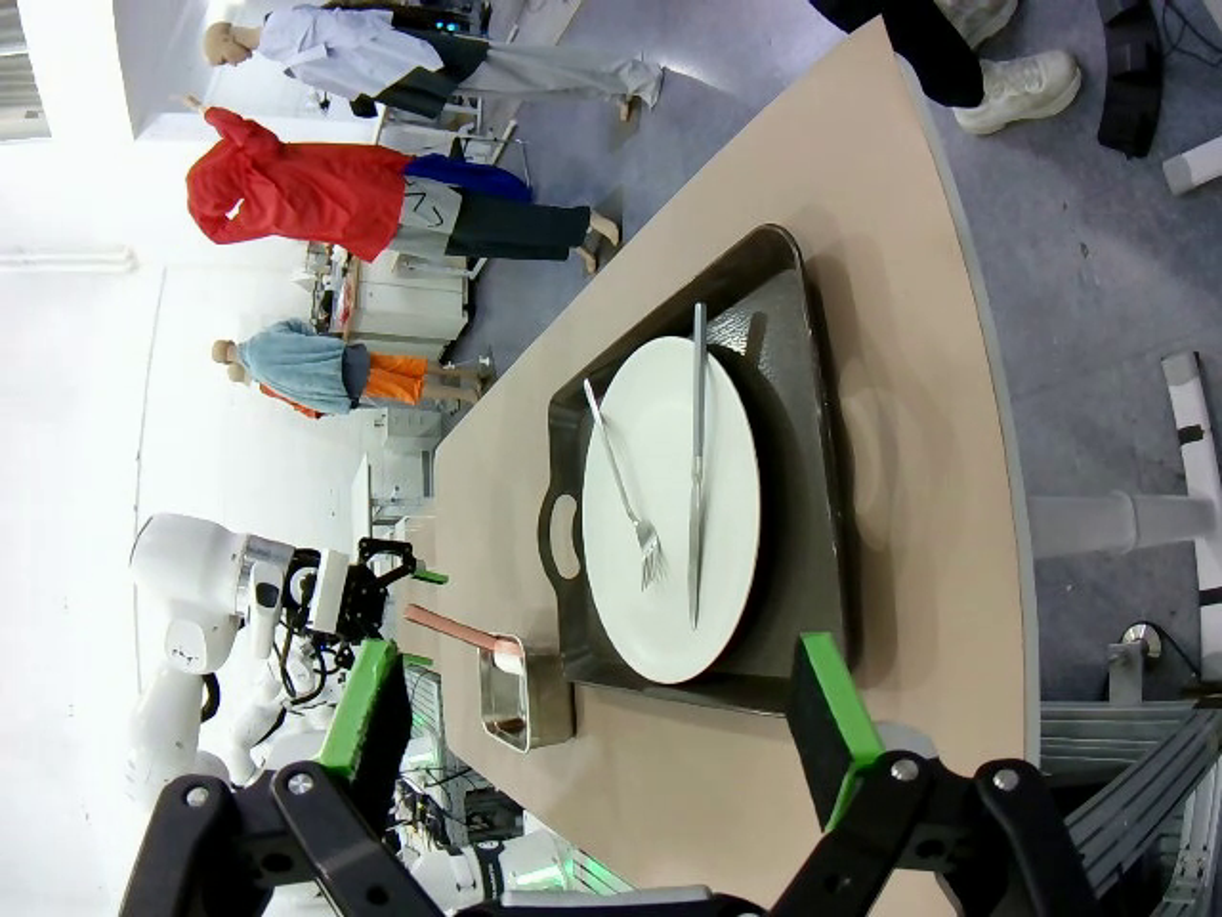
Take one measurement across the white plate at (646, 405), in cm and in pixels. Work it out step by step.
Actual span: about 25.4 cm
Opposite edges: (671, 339), (671, 682)
Apparent span = 682 - 339 = 343 px
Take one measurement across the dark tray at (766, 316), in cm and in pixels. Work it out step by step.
Actual span: about 29.0 cm
Opposite edges: (668, 299), (709, 704)
Apparent span = sqrt((709 - 668)^2 + (704 - 299)^2) = 407 px
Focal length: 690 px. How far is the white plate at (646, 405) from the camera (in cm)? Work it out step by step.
Depth = focal length * actual span / apparent span = 690 * 25.4 / 343 = 51.1 cm
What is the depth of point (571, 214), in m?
2.444
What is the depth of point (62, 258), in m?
3.835
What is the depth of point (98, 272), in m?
4.055
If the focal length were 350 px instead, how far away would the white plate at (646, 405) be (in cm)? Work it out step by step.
Depth = focal length * actual span / apparent span = 350 * 25.4 / 343 = 25.9 cm
